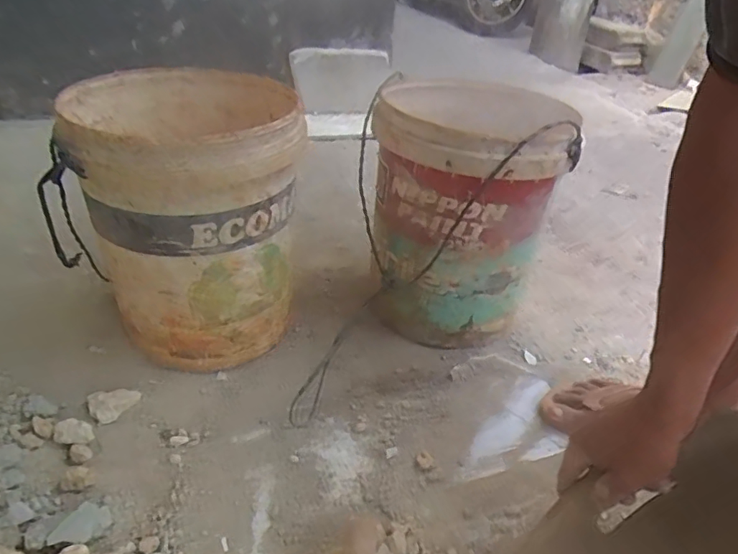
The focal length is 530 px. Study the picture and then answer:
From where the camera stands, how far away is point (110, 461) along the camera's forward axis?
0.65 m

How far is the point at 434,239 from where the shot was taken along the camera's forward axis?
76.2 centimetres

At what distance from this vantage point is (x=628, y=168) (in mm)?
1637

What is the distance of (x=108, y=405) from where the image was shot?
708mm

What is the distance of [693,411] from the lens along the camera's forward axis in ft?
1.35

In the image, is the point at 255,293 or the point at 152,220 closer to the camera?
the point at 152,220

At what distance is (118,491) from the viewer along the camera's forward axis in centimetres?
60.7

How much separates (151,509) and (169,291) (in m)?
0.27

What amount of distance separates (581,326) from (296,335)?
1.691ft

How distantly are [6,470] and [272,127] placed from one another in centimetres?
50.4

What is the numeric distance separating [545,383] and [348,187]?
2.476 feet

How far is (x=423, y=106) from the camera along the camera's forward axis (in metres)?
0.89

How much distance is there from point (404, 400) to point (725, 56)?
0.55m

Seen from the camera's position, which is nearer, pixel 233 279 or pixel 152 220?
pixel 152 220

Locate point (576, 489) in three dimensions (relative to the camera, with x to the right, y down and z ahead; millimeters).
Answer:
(195, 200, 496)

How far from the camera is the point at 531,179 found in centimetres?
69.8

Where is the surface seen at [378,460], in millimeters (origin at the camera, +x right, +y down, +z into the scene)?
(12, 228, 654)

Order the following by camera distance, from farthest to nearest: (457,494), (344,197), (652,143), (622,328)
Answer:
(652,143) → (344,197) → (622,328) → (457,494)

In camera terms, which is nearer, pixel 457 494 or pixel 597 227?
pixel 457 494

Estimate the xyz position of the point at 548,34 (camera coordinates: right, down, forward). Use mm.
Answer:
(883, -1194, 2599)

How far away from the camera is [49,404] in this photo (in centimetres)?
71.7

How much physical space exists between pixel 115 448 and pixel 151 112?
484 mm

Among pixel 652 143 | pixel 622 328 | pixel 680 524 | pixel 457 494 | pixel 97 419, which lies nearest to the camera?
pixel 680 524
